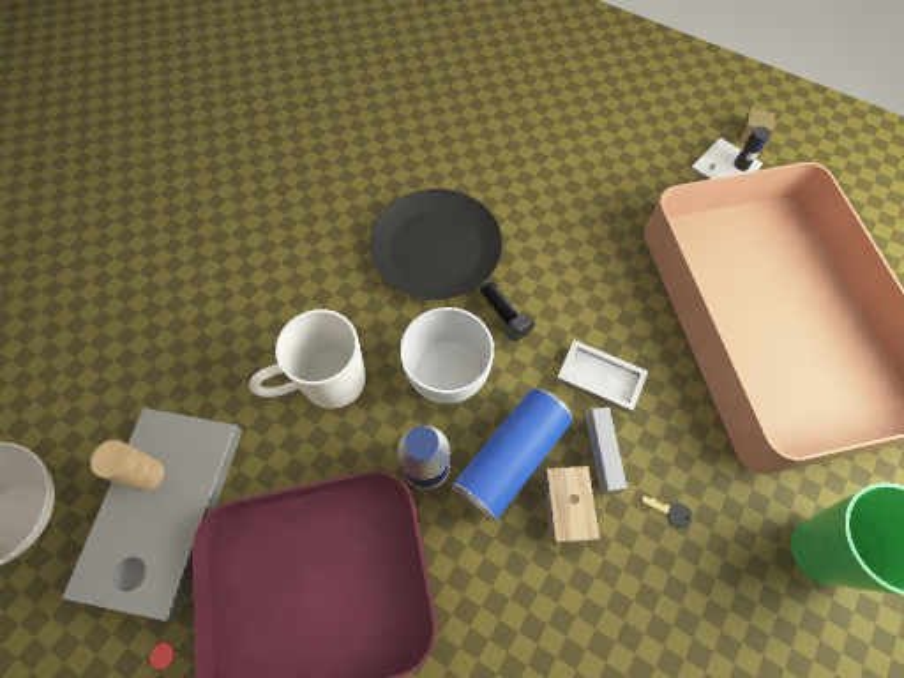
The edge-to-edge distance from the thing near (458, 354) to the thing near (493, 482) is 0.041 meters.
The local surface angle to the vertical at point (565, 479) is 90°.
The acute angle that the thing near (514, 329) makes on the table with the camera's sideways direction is 56°.
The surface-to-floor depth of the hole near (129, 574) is 0.013 meters.
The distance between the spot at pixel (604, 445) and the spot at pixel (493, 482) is 0.123 meters.
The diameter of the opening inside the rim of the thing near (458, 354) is 0.089 meters.
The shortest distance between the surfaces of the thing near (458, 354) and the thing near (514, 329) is 0.034 meters.
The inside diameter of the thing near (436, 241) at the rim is 0.157 meters.
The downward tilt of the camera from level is 65°.
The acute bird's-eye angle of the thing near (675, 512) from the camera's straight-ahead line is 62°.
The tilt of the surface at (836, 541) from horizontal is 83°.
